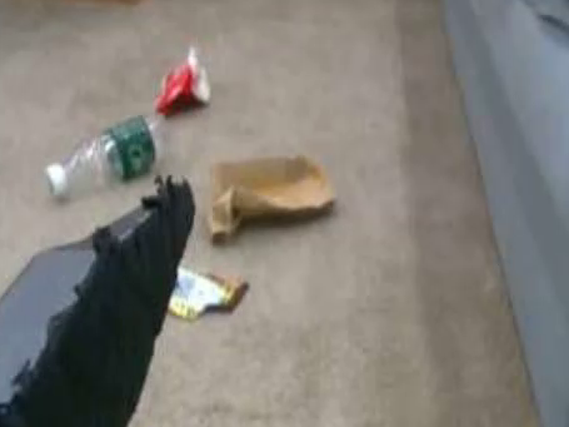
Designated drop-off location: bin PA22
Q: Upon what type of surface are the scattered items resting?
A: A beige, carpet-like floor
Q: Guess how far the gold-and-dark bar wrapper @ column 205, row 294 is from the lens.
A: ~77.1cm
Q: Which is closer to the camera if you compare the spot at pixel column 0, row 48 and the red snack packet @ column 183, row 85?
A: the red snack packet @ column 183, row 85
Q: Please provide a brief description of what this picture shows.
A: The picture shows a clear plastic bottle, a crumpled brown paper item and two colourful wrappers lying on the ground, with a dark gripper extending in from the lower left.
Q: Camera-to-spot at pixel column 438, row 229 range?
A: ~88.5cm
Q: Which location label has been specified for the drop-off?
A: The specified drop-off location is bin PA22.
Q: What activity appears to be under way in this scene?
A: Apparently picking up litter
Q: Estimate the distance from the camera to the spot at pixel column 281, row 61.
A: ~136.6cm
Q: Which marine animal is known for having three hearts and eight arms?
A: The octopus
